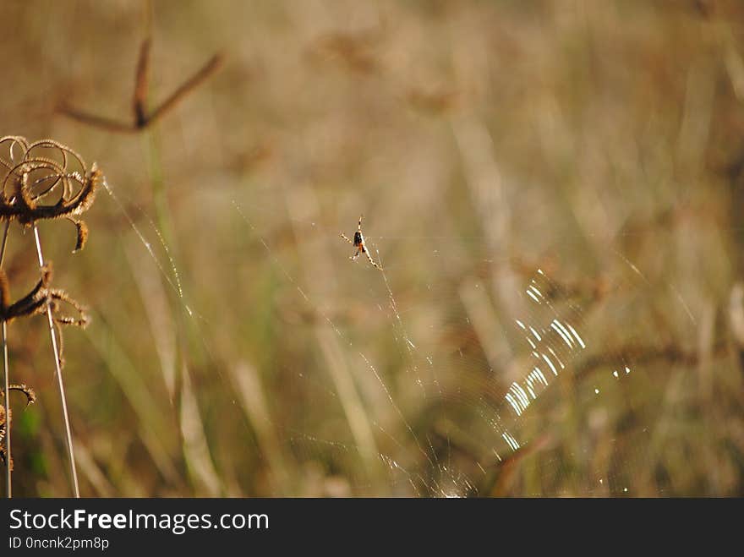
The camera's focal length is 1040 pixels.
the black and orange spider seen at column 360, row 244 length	34 mm
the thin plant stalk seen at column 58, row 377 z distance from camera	484 mm
